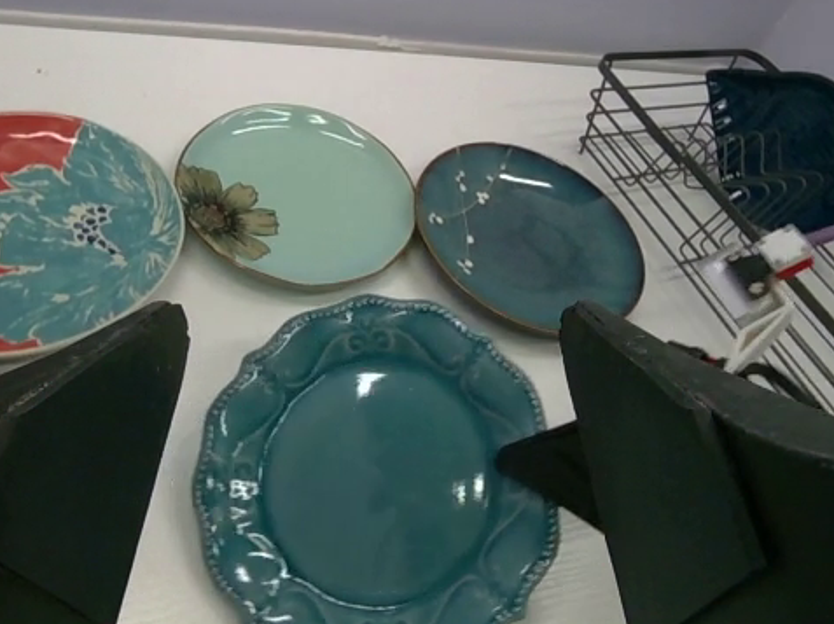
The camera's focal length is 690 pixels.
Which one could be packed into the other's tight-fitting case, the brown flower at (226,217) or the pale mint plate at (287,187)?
The brown flower.
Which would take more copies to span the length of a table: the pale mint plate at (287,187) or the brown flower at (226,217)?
The brown flower.
